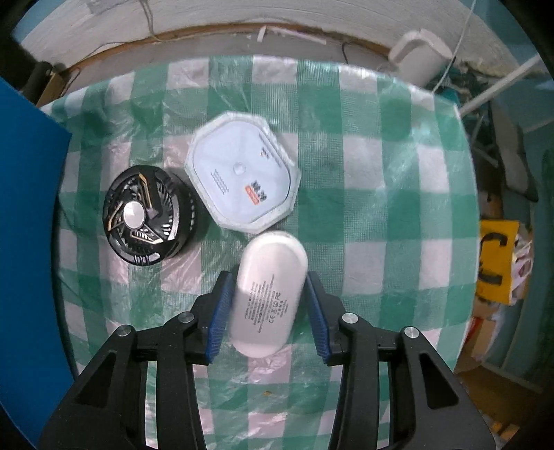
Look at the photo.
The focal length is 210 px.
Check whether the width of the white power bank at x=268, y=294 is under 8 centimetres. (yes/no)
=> Yes.
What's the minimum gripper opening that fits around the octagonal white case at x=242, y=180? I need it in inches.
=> Around 2.0 inches.
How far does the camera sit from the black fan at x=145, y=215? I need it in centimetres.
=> Around 10.3 centimetres.
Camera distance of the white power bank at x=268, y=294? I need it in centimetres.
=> Around 10.8 centimetres.
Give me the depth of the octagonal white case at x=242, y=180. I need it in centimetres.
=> Around 11.0 centimetres.
